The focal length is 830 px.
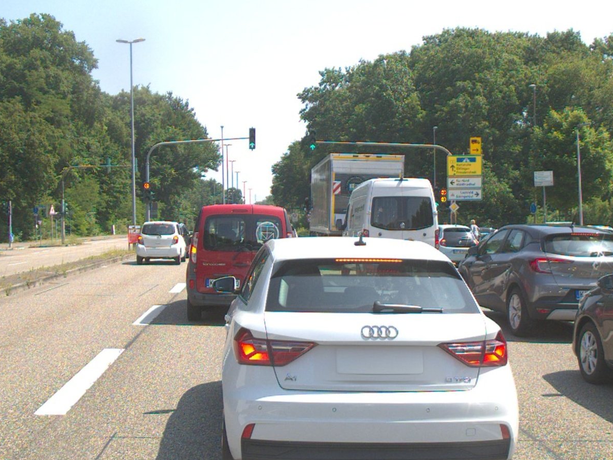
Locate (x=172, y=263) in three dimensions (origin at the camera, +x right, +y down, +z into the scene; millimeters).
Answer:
(-5012, 1186, 30765)

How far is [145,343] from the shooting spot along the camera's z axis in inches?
411

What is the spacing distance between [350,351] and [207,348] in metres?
5.86

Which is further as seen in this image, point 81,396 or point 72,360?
point 72,360

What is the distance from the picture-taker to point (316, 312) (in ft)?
15.0

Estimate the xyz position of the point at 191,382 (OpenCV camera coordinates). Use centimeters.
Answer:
(-109, 139, 790)

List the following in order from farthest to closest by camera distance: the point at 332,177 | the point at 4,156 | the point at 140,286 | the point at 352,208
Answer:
1. the point at 4,156
2. the point at 332,177
3. the point at 352,208
4. the point at 140,286

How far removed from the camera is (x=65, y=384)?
776 centimetres

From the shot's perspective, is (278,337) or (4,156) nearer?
(278,337)

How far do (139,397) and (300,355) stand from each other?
3251mm

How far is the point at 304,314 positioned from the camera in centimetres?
454

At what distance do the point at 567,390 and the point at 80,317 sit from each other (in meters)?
8.07

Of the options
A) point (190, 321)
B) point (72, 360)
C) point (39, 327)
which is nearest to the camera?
point (72, 360)

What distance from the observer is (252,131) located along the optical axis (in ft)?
155

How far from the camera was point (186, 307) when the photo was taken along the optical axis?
49.4 feet

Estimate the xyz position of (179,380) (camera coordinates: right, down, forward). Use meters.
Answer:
(-1.22, 1.39, 8.00)

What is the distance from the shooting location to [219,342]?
35.3 ft

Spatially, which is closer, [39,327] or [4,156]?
[39,327]

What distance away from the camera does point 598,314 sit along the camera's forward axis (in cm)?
857

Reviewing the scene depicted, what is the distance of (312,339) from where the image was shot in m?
4.47

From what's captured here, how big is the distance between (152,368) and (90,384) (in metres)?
0.92

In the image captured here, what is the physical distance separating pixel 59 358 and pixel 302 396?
221 inches

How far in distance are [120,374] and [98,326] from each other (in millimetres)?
3992
